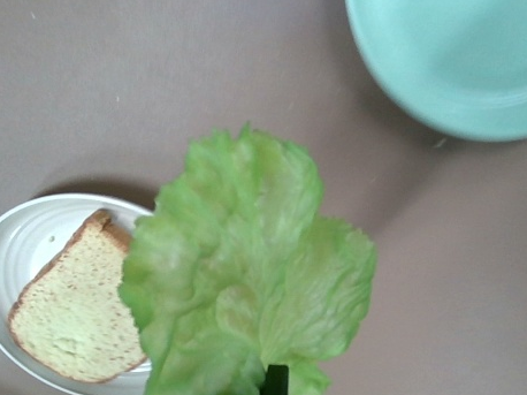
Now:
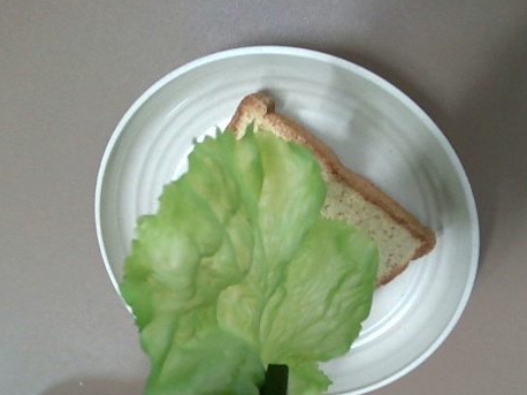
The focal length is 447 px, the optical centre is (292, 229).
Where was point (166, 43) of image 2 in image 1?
[35, 164]
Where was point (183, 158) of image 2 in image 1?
[41, 240]
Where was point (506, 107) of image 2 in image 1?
hidden
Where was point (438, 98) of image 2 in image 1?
hidden
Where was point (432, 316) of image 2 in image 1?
hidden
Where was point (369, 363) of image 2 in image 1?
hidden
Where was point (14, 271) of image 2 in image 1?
out of view
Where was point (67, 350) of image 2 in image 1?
out of view
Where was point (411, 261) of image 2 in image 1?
hidden
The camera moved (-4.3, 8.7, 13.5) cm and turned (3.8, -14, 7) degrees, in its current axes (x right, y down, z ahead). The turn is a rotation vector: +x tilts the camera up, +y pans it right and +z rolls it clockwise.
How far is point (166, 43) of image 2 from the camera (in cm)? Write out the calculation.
In image 1: (35, 164)
Lens distortion: small
With the camera's turn undone = (35, 164) rotated by (-3.8, 14, -7) degrees = (162, 221)
Disparity in y = 221 - 43 = 178 px
Pixels from centre = 221 - 229 = -8 px
Depth = (focal length * move down - pixels from centre * move ahead) / disparity = (447 * 8.7 - (-8) * 13.5) / 178 = (3888.9 - (-108)) / 178 = 3996.9 / 178 = 22.5 cm
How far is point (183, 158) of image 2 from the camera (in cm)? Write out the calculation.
In image 1: (41, 240)
Lens distortion: small
With the camera's turn undone = (41, 240) rotated by (-3.8, 14, -7) degrees = (173, 289)
Disparity in y = 289 - 158 = 131 px
Pixels from centre = 289 - 229 = 60 px
Depth = (focal length * move down - pixels from centre * move ahead) / disparity = (447 * 8.7 - 60 * 13.5) / 131 = (3888.9 - 810) / 131 = 3078.9 / 131 = 23.5 cm
